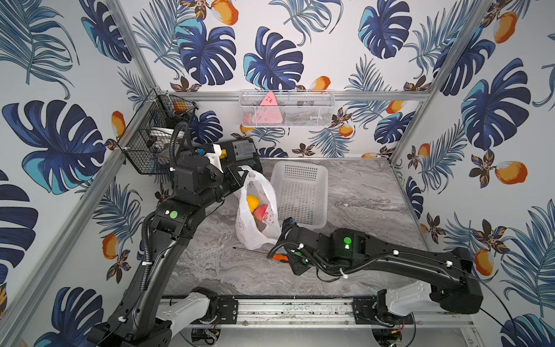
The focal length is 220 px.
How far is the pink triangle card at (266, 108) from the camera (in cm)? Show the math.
Edges: (266, 94), (266, 123)
True size ≈ 12.3 cm
Size in the image = 123 − 94 = 29 px
Depth = focal length × true size / size in the image = 220 × 12.3 / 29 = 93.3 cm
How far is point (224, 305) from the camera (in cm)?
77.5
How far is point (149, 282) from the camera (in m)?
0.39
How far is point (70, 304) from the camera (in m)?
0.56
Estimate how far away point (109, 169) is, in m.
0.66
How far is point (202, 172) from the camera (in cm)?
45.4
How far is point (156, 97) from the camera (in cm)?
92.4
